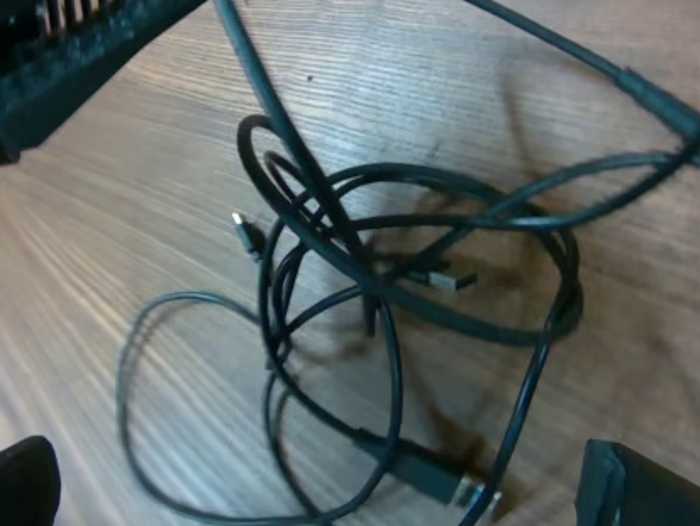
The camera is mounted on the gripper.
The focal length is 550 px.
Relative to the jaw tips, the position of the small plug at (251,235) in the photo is higher.
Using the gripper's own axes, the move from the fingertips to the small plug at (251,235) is 38 mm to the left, 27 mm down and 179 mm forward.
